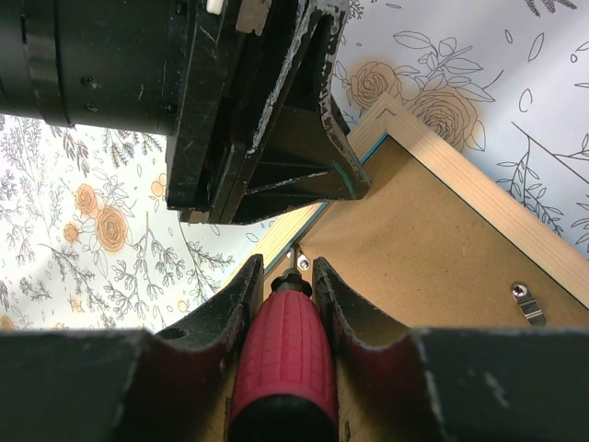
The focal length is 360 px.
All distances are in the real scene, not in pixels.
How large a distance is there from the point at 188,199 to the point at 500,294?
153 millimetres

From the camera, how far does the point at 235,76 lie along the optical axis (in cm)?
11.4

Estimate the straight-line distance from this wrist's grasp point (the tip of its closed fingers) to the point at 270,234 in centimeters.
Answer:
7.1

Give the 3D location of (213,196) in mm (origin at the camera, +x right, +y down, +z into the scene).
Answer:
(-30, -10, 138)

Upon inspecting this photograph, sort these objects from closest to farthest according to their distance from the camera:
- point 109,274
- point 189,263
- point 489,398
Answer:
point 489,398
point 189,263
point 109,274

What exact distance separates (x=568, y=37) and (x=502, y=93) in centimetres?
3.4

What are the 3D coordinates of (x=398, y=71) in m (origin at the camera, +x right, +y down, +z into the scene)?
(0.058, -0.083, 0.198)

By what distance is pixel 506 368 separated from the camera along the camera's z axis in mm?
32

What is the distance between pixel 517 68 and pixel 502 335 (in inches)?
7.37

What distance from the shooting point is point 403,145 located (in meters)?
0.181

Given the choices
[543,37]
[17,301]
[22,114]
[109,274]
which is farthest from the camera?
[17,301]

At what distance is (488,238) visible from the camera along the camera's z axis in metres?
0.176

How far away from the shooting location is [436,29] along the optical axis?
18.8cm

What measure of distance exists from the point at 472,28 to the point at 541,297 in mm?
137

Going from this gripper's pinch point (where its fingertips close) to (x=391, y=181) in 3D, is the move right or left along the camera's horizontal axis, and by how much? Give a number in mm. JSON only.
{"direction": "right", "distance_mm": 55}

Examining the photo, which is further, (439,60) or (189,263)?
(189,263)

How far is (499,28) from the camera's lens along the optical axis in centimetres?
17.6

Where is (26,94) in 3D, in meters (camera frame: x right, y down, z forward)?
(-0.074, -0.035, 0.099)

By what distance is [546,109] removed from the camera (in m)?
0.171

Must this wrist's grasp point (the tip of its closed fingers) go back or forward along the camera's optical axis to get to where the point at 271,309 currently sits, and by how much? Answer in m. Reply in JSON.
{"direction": "back", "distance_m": 0.044}

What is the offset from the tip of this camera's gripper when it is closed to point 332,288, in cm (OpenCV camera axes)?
(1.4, 0.2, -4.4)

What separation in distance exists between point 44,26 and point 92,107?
0.074 ft

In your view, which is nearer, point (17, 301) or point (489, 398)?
point (489, 398)

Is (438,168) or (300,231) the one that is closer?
(438,168)

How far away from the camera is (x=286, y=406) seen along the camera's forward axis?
74 mm

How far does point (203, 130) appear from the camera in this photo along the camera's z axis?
11.0 centimetres

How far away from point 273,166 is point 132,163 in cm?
19.0
